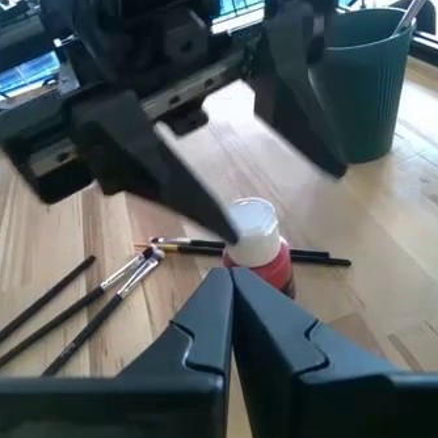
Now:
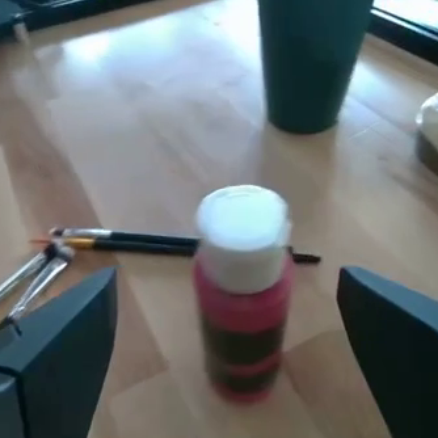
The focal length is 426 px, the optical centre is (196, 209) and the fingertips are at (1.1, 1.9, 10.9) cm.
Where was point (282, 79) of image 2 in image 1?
[340, 120]
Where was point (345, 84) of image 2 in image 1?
[392, 121]
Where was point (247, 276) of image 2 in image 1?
[249, 254]
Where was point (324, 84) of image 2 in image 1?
[374, 122]
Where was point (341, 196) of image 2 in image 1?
[379, 213]
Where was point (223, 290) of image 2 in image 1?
[238, 265]
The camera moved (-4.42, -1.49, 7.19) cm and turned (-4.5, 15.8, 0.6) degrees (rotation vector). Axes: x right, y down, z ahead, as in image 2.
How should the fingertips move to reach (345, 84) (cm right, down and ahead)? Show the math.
Same point in image 1: (392, 121)
Lens distortion: small
Corrected for the turn = (392, 121) rotated by (4.5, -15.8, -0.6) degrees = (264, 93)
Disparity in x = 264 − 345 = -81 px
Pixels from centre = 264 − 196 = 68 px
Depth = (focal length × move right − pixels from centre × move ahead) ÷ disparity = (426 × (-4.42) − 68 × 7.19) ÷ (-81) = (-1882.92 − 488.92) ÷ (-81) = -2371.84 ÷ (-81) = 29.3 cm
Right of the camera = (x − centre x) × depth ÷ focal length = (345 − 196) × 29.3 ÷ 426 = 10.2 cm
Down from the camera = (y − centre y) × depth ÷ focal length = (84 − 209) × 29.3 ÷ 426 = -8.6 cm
From the fingertips = (right, down, depth) − fingertips = (10.2, -8.6, 29.3) − (1.1, 1.9, 10.9) = (9.1, -10.5, 18.4) cm
If I closed now, would that point be between the fingertips? no
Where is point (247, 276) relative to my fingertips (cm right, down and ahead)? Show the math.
Same point in image 1: (249, 254)
Lens distortion: small
Corrected for the turn = (249, 254) rotated by (4.5, -15.8, -0.6) degrees = (131, 220)
Disparity in x = 131 − 247 = -116 px
Pixels from centre = 131 − 196 = -65 px
Depth = (focal length × move right − pixels from centre × move ahead) ÷ disparity = (426 × (-4.42) − (-65) × 7.19) ÷ (-116) = (-1882.92 − (-467.35)) ÷ (-116) = -1415.57 ÷ (-116) = 12.2 cm
Right of the camera = (x − centre x) × depth ÷ focal length = (247 − 196) × 12.2 ÷ 426 = 1.5 cm
Down from the camera = (y − centre y) × depth ÷ focal length = (276 − 209) × 12.2 ÷ 426 = 1.9 cm
From the fingertips = (right, down, depth) − fingertips = (1.5, 1.9, 12.2) − (1.1, 1.9, 10.9) = (0.4, 0.0, 1.3) cm
If I closed now, would that point be between the fingertips? maybe
